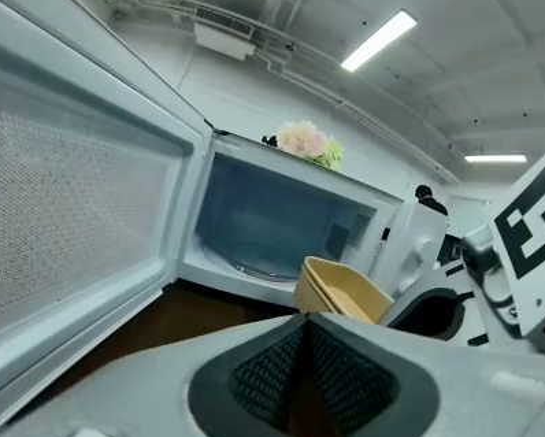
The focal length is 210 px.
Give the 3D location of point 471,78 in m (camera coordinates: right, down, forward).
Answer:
(3.029, -2.245, 1.923)

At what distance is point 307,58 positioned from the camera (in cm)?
270.9

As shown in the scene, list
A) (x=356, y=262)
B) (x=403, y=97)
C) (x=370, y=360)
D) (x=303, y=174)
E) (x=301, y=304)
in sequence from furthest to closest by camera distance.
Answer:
(x=403, y=97), (x=356, y=262), (x=303, y=174), (x=301, y=304), (x=370, y=360)

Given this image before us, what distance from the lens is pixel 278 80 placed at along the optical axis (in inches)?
125.57

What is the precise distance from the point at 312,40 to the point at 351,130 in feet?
5.767

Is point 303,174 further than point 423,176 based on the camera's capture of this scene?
No

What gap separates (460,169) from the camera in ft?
12.081

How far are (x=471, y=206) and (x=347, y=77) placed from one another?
159.79 inches

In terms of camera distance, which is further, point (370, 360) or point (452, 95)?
point (452, 95)

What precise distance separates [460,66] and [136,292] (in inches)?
161.32

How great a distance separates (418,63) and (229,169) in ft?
12.338

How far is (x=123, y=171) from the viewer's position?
16.5 cm

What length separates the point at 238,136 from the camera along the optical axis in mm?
294

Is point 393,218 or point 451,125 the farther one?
point 451,125

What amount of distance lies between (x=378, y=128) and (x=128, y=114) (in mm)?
4093

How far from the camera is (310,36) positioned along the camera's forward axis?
2.655m

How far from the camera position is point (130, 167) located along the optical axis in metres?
0.171

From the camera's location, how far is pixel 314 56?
265.5 centimetres

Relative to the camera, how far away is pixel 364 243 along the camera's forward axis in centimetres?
33.6

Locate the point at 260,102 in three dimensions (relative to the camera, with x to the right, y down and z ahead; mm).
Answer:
(-246, -1961, 3242)

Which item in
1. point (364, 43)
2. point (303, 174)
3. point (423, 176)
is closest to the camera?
point (303, 174)

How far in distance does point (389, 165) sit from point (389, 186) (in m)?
0.475

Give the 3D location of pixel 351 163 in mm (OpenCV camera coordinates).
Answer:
(1489, -1063, 3680)
